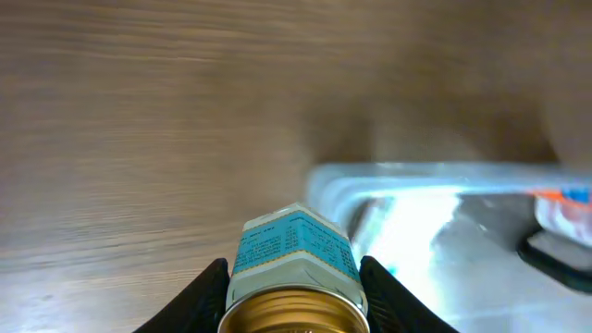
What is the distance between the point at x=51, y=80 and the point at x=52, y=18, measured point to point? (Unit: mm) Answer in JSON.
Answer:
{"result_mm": 42}
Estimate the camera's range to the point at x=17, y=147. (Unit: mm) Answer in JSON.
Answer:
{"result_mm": 218}
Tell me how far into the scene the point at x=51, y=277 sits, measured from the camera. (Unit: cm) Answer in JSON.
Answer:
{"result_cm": 24.3}
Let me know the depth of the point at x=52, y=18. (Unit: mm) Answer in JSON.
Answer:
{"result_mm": 205}
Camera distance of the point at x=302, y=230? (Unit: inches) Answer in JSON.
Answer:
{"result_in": 3.7}
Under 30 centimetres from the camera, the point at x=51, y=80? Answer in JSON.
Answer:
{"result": true}
